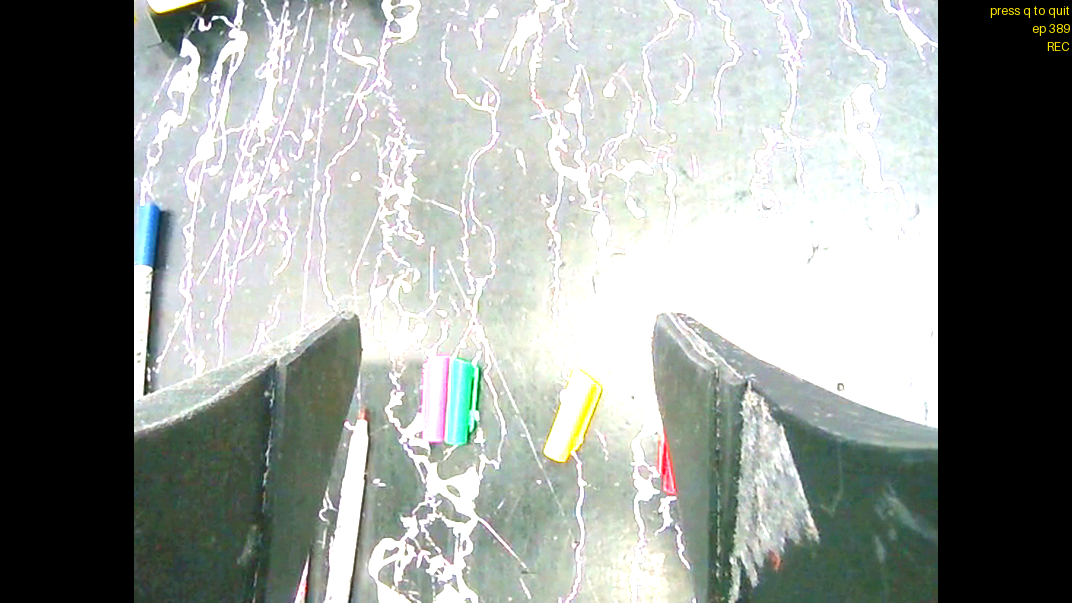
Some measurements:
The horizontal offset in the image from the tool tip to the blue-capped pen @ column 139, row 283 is 24 centimetres to the left.
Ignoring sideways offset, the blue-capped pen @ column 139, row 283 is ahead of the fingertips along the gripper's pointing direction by 14 centimetres.
